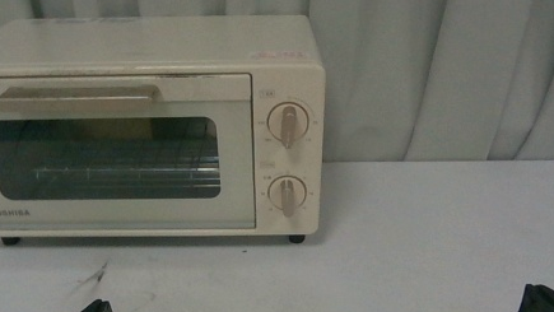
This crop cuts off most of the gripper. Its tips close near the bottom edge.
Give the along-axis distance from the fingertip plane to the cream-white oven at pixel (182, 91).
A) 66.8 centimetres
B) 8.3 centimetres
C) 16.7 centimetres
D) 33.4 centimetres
D)

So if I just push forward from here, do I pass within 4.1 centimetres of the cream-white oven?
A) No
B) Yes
A)

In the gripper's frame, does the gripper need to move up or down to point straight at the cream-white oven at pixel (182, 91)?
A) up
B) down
B)

